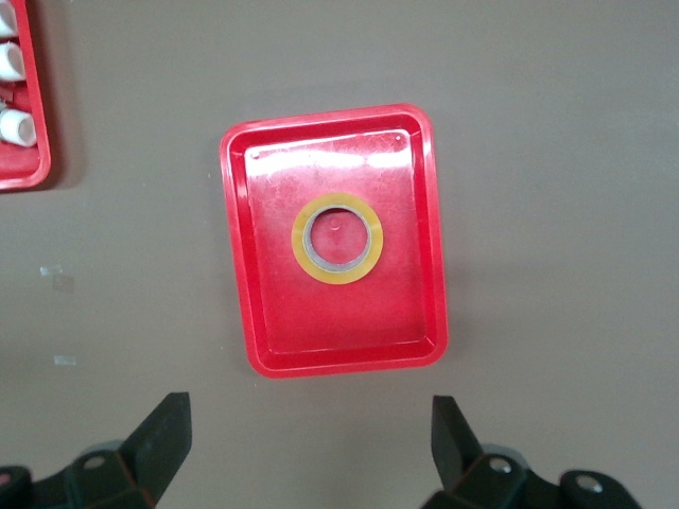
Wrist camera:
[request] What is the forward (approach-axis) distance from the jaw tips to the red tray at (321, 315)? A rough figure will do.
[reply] 394 mm
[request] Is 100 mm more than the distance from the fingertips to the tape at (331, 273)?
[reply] no
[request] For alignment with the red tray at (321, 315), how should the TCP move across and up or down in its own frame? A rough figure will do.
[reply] left 13 mm / down 67 mm
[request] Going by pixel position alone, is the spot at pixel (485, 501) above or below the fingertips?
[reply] below
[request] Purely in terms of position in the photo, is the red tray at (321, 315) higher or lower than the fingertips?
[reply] higher
